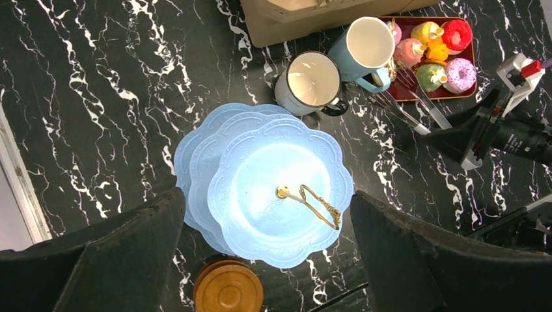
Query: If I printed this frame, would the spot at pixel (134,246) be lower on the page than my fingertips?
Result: Yes.
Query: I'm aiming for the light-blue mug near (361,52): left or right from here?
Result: From what I can see, right.
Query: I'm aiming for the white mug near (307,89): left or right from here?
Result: From what I can see, right.
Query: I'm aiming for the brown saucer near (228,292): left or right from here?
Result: From what I can see, left.
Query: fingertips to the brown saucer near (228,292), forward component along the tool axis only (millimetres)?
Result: Roughly 43 mm ahead of the tips.
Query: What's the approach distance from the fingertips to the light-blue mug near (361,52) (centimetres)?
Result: Roughly 32.4 cm ahead of the tips.
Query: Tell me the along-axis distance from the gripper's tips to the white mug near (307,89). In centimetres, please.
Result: Still 27.4 cm.
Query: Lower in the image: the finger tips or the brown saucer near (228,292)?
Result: In the image, the brown saucer near (228,292) appears lower than the finger tips.
